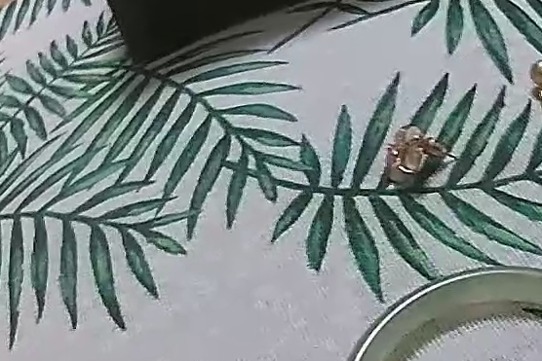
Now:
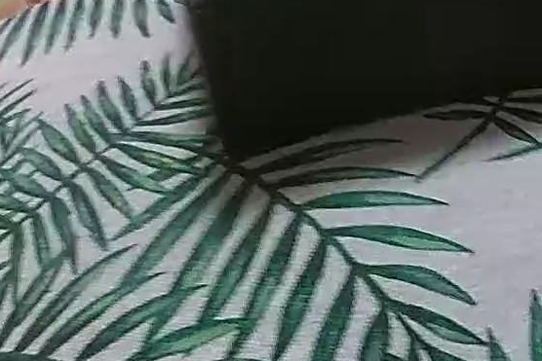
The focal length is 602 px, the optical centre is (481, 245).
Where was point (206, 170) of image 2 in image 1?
[120, 76]
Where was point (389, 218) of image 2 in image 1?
[243, 78]
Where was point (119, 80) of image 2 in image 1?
[66, 37]
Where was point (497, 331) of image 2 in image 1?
[310, 134]
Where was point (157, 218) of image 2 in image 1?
[82, 112]
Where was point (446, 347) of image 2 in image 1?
[269, 150]
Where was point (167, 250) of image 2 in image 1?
[86, 130]
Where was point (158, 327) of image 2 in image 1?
[72, 177]
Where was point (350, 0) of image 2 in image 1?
out of view
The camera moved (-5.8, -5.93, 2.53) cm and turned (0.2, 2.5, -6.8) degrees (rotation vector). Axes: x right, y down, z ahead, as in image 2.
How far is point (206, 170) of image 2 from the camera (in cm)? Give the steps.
Match in image 1: (120, 76)
Lens distortion: too large to triangulate
Estimated depth ≈ 16.5 cm
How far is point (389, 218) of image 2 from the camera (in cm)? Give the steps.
Match in image 1: (243, 78)
Lens distortion: too large to triangulate
Estimated depth ≈ 16.1 cm
